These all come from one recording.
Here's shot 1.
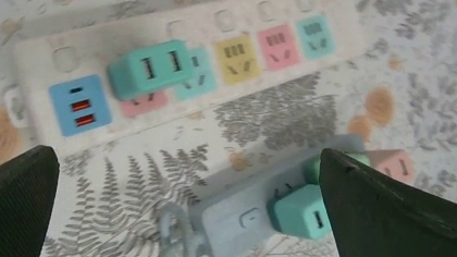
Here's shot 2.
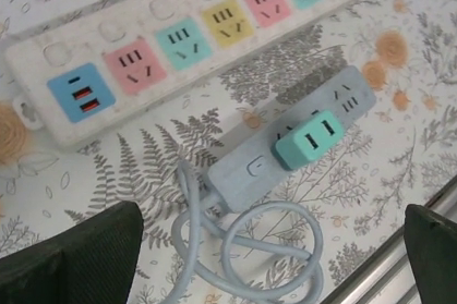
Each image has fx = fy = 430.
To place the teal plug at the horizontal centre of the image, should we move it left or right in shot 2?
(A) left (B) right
A

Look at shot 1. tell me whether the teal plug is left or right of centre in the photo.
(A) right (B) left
B

